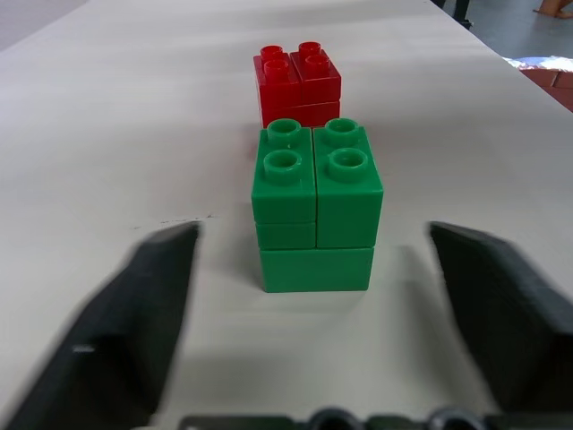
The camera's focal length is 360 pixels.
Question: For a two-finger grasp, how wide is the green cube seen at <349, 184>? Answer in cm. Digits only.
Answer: 1.5

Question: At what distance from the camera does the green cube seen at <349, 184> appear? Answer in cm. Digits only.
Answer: 8.4

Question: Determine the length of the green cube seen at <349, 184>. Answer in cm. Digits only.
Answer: 3.6

